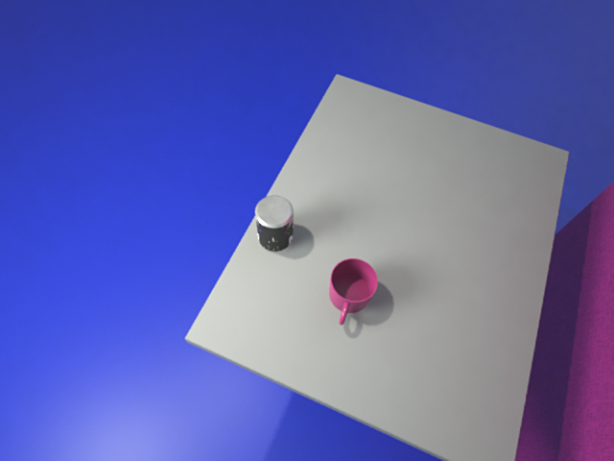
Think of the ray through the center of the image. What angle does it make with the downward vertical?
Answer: approximately 29 deg
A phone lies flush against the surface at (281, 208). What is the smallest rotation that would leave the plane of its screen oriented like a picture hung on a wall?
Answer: approximately 90 deg
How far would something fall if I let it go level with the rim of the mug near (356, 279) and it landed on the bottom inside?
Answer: approximately 0.067 m
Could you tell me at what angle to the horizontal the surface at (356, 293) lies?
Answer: approximately 0 deg
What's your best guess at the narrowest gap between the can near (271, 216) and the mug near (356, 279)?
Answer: approximately 0.117 m
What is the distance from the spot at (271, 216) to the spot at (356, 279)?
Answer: approximately 0.220 m
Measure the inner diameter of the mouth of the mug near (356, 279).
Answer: approximately 0.086 m
